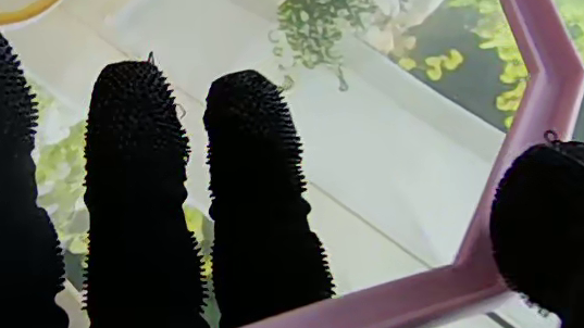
Find the depth of pixel (485, 129). Measure in cm. Leave out the unit.

36.3

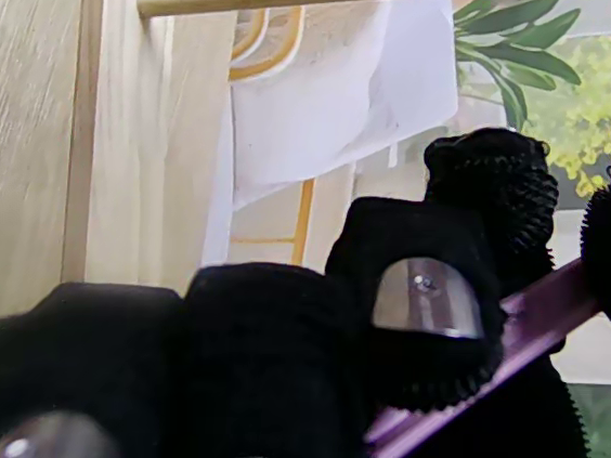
Find the depth of pixel (23, 221). Measure in cm. Leave out the unit.

32.4

